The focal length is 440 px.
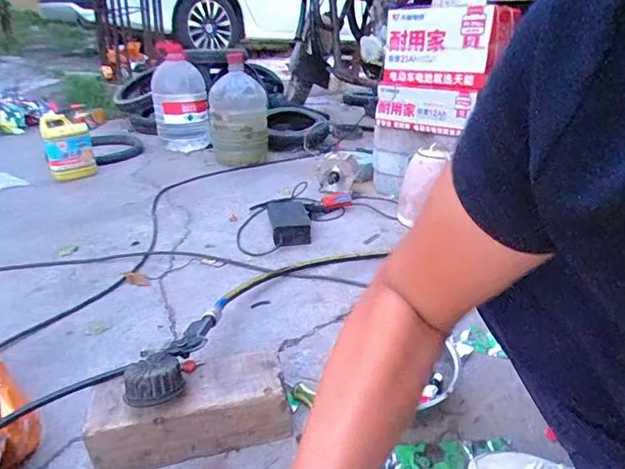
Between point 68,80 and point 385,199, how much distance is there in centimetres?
187.5

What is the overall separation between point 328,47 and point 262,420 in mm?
2451

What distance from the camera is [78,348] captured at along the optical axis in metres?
0.755

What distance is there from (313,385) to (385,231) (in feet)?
1.944

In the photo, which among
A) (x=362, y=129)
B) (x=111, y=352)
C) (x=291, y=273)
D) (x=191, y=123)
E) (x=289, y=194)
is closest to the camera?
(x=111, y=352)

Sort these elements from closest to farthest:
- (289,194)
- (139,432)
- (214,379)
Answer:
(139,432) < (214,379) < (289,194)

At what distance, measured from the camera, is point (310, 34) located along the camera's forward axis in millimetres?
2498

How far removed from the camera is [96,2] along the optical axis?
2.181m

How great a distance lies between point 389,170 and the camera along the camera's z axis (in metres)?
1.424

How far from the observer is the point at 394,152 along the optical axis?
1394 mm

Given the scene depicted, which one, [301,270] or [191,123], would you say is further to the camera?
[191,123]

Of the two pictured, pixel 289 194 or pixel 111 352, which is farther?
pixel 289 194

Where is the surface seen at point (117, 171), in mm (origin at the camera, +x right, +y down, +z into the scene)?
(-679, -220, 1534)

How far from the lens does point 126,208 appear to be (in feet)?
4.145

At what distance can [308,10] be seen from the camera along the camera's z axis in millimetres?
2436

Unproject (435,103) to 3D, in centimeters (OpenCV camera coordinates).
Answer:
(35.3, -37.5, 125.7)

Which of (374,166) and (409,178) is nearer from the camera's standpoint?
(409,178)

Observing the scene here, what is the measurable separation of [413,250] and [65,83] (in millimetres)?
2523

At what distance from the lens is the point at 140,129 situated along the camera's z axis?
6.446 feet

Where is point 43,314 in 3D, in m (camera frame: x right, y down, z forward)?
(-0.501, 0.149, 0.818)

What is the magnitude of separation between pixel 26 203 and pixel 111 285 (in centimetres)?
55.2

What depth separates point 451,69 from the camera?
122.6 cm

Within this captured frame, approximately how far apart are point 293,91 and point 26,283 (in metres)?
2.106
